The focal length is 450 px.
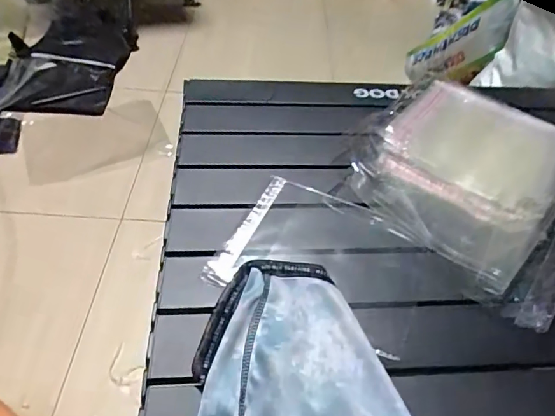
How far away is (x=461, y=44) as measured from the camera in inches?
44.13

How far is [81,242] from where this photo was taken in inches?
39.84

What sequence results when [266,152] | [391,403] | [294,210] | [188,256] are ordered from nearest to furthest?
[391,403] → [188,256] → [294,210] → [266,152]

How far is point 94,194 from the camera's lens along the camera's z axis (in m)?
1.05

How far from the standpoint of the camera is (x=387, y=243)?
0.43m

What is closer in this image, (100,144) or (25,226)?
(25,226)

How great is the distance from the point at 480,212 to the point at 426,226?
63mm

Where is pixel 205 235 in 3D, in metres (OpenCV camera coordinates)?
(-0.067, 0.026, 0.427)

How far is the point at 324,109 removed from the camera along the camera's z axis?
0.57 meters

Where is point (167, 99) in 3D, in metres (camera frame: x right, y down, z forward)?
(-0.323, -0.320, 1.340)

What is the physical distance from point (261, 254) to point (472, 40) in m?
0.93

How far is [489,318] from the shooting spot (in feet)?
1.24

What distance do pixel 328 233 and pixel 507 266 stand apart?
166 mm

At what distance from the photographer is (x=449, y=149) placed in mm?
498

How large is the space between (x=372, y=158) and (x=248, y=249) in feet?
0.60

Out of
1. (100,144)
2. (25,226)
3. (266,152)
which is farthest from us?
(100,144)

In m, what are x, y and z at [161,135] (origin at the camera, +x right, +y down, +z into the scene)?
(-0.309, -0.195, 1.218)

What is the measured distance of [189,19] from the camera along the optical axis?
1.63 m

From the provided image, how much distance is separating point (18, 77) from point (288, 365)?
1317 millimetres

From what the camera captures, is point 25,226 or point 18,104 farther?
point 18,104

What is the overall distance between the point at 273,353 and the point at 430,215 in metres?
0.22

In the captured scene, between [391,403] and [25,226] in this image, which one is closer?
[391,403]

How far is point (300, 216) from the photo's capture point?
0.45m
